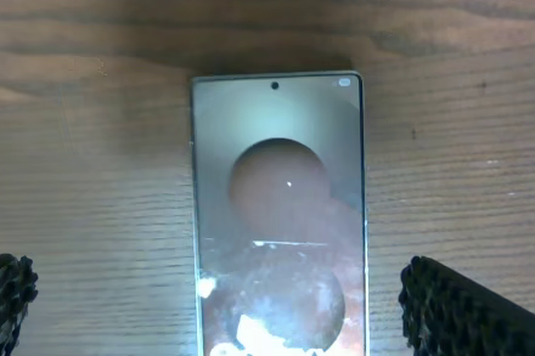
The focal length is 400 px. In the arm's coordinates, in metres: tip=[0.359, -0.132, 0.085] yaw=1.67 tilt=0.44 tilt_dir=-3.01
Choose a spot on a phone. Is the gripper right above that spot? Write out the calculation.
Phone: pixel (277, 122)
Spot straight below the gripper: (218, 213)
Offset right in the image ~ 0.026 m
Offset up in the image ~ 0.041 m
Image right, in the arm's axes = (cos(yaw), sin(yaw)) = (cos(1.67), sin(1.67)) = (-0.099, 0.995)
Image up, in the arm's axes = (-sin(yaw), cos(yaw)) = (-0.995, -0.099)
Move = offset right * image right + offset up * image up = 0.026 * (-0.099, 0.995) + 0.041 * (-0.995, -0.099) = (-0.043, 0.022) m
Goal = tip + move = (0.359, -0.132) + (-0.043, 0.022) = (0.316, -0.110) m
Length of the move = sqrt((-0.043)**2 + 0.022**2) = 0.048 m
Lined up (within 0.02 m)? 0.048 >= 0.02, so no
